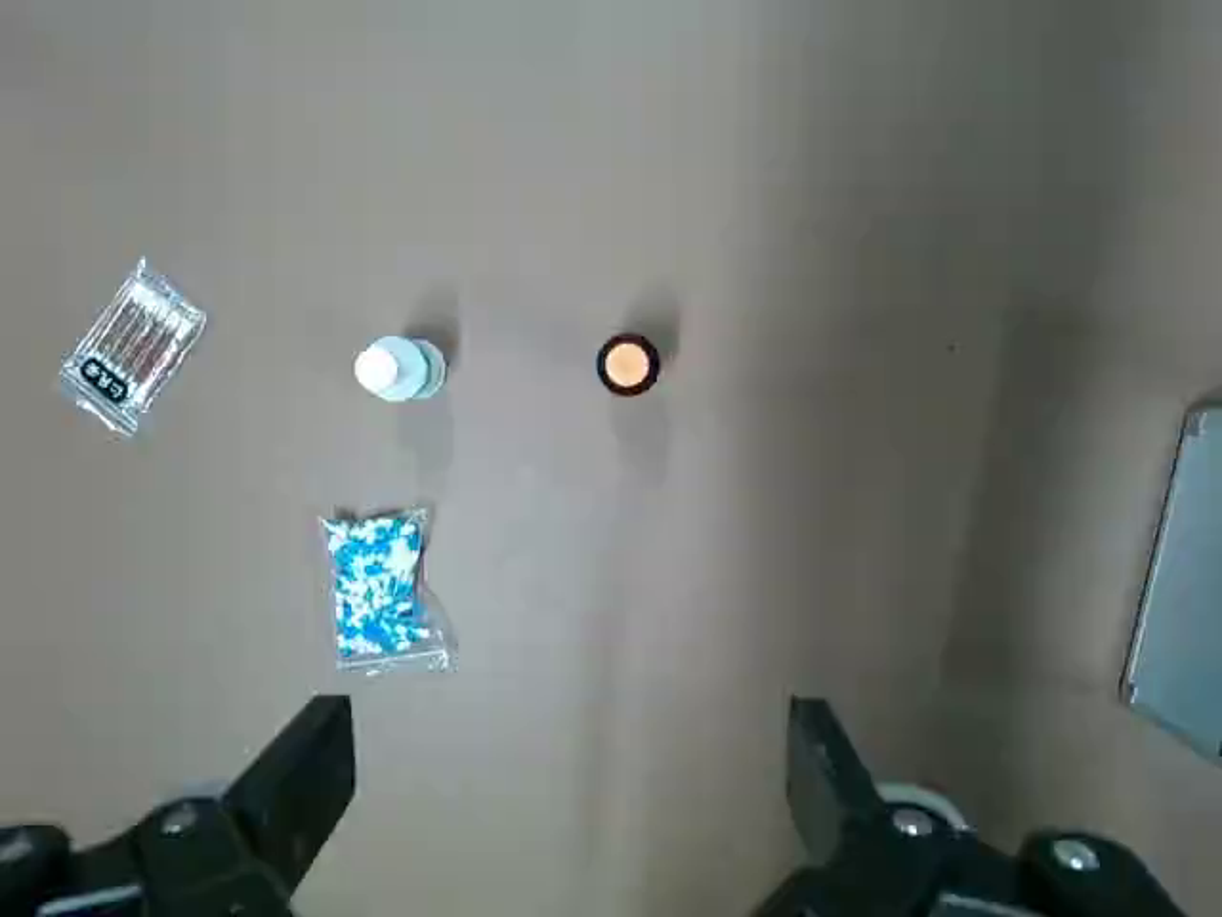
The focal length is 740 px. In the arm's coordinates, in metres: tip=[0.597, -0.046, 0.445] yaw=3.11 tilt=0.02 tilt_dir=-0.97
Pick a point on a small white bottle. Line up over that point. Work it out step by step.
Small white bottle: pixel (396, 367)
Spot straight below the gripper: (621, 471)
Gap right in the picture: about -0.151 m
Gap up in the picture: about 0.081 m
Picture right, in the arm's axes = (cos(yaw), sin(yaw)) = (cos(3.11), sin(3.11)) = (-1.000, 0.032)
Picture up, in the arm's axes = (-sin(yaw), cos(yaw)) = (-0.032, -1.000)
Move = gap right * picture right + gap up * picture up = -0.151 * (-1.000, 0.032) + 0.081 * (-0.032, -1.000) = (0.148, -0.086) m
Goal = tip + move = (0.597, -0.046) + (0.148, -0.086) = (0.745, -0.132) m
Distance to move = sqrt(0.148^2 + (-0.086)^2) = 0.171 m
Lined up before the move (within 0.02 m)? 0.171 >= 0.02, so no
